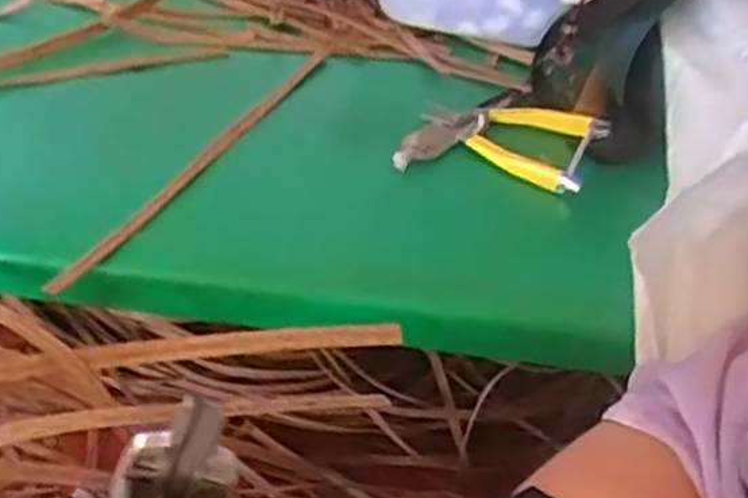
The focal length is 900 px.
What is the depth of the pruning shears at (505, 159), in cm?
63.5
